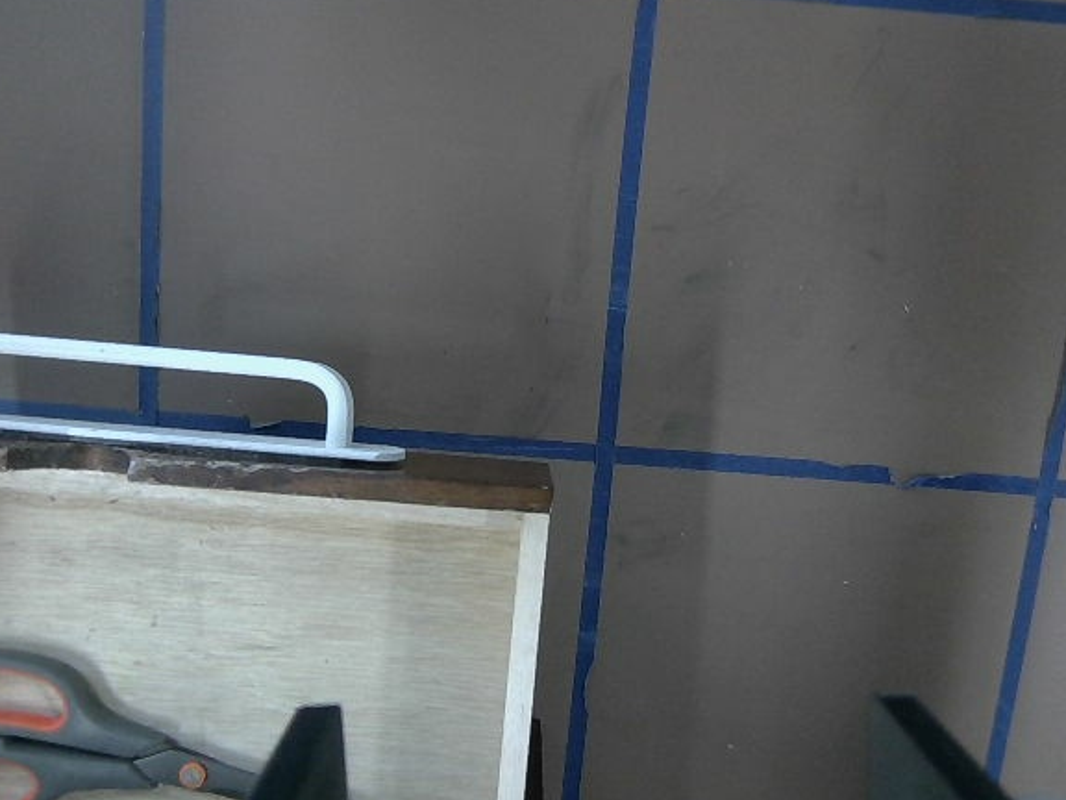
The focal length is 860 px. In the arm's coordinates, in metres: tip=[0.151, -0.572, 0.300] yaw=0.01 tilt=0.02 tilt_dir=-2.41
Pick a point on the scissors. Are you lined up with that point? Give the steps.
Scissors: at (54, 736)
Where the gripper would land: (569, 451)
Offset right in the picture: about -0.211 m
Offset up in the picture: about -0.091 m
Picture right, in the arm's axes = (cos(yaw), sin(yaw)) = (cos(0.01), sin(0.01)) = (1.000, 0.010)
Picture up, in the arm's axes = (-sin(yaw), cos(yaw)) = (-0.010, 1.000)
Move = offset right * picture right + offset up * picture up = -0.211 * (1.000, 0.010) + (-0.091) * (-0.010, 1.000) = (-0.210, -0.093) m
New position = tip + move = (0.151, -0.572) + (-0.210, -0.093) = (-0.059, -0.665) m
Distance to move = sqrt((-0.210)^2 + (-0.093)^2) = 0.230 m
Lined up (within 0.02 m)? 0.230 >= 0.02, so no
